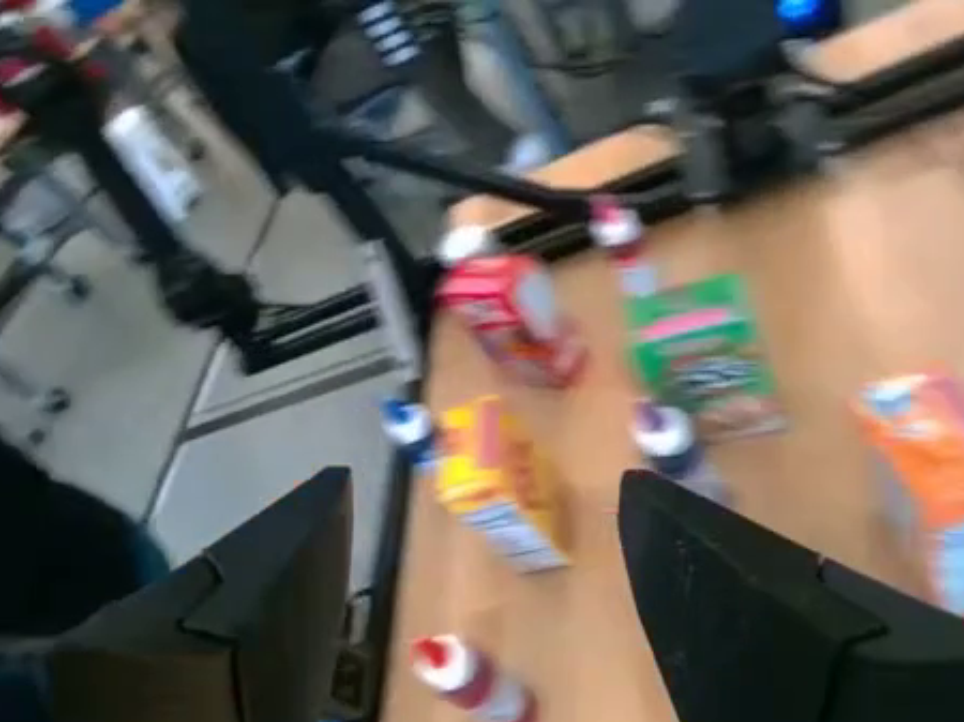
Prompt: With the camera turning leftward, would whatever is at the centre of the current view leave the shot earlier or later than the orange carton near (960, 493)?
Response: later

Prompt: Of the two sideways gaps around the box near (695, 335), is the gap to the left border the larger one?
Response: yes

